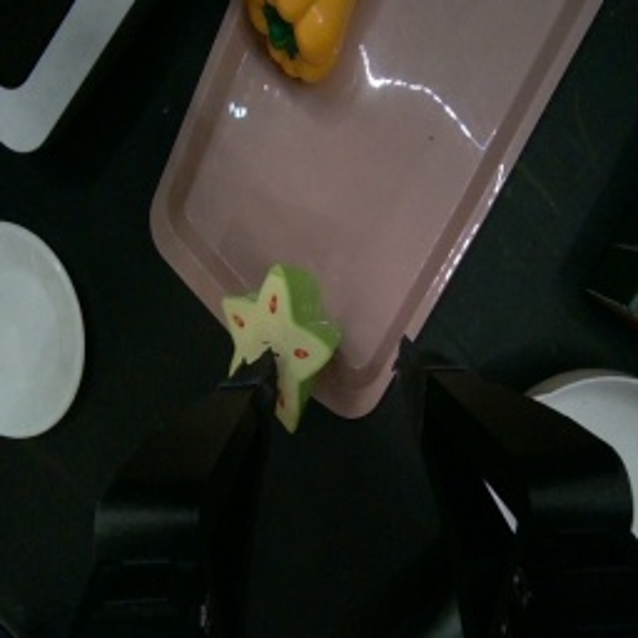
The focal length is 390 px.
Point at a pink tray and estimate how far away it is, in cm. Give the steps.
Pixel: (399, 190)
Opposite edges: (208, 64), (484, 215)
Apparent span = sqrt((484 - 208)^2 + (215 - 64)^2) = 315 px
Physical span ≈ 15.1 cm
Distance from the camera = focal length * physical span / apparent span = 390 * 15.1 / 315 = 18.7 cm
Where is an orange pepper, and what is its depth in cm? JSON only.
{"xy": [305, 26], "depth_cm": 16.5}
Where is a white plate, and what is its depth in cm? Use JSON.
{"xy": [36, 330], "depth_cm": 23.1}
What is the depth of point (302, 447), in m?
0.229
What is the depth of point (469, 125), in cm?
19.6
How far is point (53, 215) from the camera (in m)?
0.225
